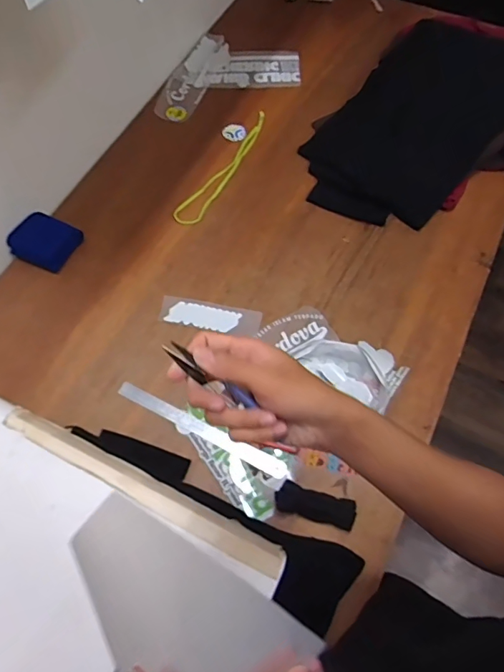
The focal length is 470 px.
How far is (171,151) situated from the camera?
112.3cm

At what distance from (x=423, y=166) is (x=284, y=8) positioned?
2.359 feet

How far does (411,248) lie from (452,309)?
0.163 m

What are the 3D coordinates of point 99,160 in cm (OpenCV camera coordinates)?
(-36.5, -42.0, 111.7)

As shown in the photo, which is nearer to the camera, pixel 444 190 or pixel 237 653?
pixel 237 653

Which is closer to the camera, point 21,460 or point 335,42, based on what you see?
point 21,460

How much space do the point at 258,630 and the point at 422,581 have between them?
2.362ft

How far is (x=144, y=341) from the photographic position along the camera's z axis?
0.906m

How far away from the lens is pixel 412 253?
97.5cm

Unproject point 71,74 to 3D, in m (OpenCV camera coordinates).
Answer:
(-0.386, -0.557, 0.999)

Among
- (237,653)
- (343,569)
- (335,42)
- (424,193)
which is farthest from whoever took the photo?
(335,42)

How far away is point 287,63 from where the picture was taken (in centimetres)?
124.2

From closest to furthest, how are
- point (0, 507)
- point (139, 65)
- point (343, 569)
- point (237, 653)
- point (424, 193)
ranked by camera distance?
point (237, 653), point (0, 507), point (343, 569), point (424, 193), point (139, 65)

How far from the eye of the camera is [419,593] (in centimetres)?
72.2

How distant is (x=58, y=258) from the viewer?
0.984 meters

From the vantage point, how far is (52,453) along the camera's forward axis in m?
0.643

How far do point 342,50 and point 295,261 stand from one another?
2.248 feet

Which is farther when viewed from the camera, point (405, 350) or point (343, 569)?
point (405, 350)

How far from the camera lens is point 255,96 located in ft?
3.979

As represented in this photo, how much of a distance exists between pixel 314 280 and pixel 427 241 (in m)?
0.270

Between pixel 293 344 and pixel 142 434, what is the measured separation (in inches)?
12.93

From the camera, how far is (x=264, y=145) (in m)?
1.120

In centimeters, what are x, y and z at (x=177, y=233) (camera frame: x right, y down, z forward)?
(-16.1, -22.1, 101.5)
